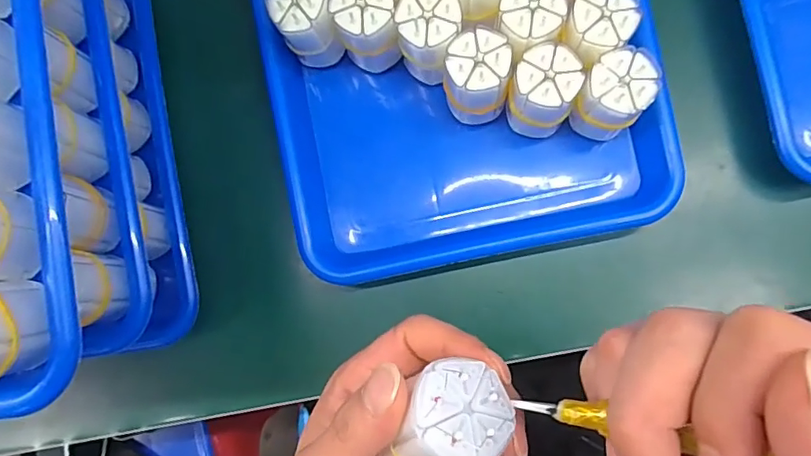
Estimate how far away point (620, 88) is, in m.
0.300
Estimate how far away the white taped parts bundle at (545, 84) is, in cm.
32.6
